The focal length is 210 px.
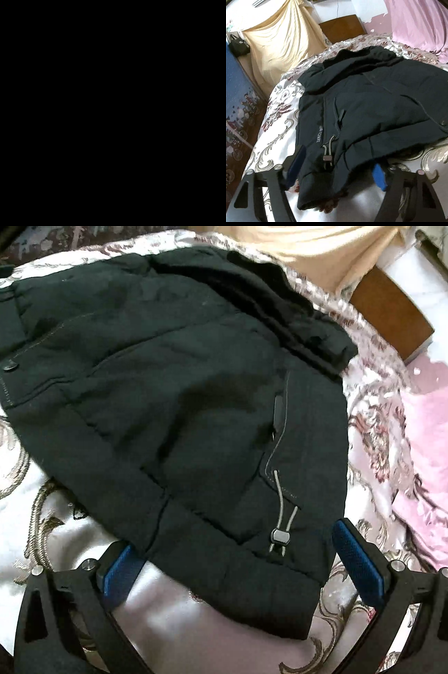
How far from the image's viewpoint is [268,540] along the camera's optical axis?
4.80 inches

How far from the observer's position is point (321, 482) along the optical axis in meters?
0.163

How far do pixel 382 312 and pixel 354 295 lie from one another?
0.858ft

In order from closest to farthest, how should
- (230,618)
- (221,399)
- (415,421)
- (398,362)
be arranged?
(230,618)
(221,399)
(415,421)
(398,362)

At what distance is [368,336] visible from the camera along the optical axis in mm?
753

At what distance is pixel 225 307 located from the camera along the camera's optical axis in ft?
0.936

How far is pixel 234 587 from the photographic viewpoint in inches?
3.69

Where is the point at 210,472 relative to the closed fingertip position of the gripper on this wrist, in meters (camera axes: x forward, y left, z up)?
(0.000, 0.020, 0.028)

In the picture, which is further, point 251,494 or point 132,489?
point 251,494

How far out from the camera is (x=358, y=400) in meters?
0.359

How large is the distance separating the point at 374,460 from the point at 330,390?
0.132 metres

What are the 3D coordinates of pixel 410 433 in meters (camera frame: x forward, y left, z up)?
(0.451, -0.556, 0.059)

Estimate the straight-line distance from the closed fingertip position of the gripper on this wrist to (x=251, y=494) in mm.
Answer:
16

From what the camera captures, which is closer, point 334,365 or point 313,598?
point 313,598

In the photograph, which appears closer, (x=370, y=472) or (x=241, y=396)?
(x=241, y=396)

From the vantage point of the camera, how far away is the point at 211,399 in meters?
0.152

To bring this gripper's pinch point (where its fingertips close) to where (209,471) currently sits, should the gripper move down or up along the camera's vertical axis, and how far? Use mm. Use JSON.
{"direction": "up", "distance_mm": 29}

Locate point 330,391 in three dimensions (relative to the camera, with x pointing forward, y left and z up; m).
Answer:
(0.283, -0.158, 0.091)

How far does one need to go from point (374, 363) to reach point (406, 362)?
116.8cm

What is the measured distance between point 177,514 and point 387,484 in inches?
12.61

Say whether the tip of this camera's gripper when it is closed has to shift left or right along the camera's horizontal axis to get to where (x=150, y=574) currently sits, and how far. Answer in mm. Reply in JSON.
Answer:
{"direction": "left", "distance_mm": 50}

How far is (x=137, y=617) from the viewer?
2.84 inches

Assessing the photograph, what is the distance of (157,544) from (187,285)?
36.8 cm

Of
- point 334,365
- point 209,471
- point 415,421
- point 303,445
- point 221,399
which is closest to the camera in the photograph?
point 209,471

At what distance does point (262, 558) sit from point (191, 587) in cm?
4.6

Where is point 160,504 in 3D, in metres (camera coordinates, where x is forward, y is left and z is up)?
(0.108, 0.035, -0.029)

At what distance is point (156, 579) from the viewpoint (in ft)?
0.290
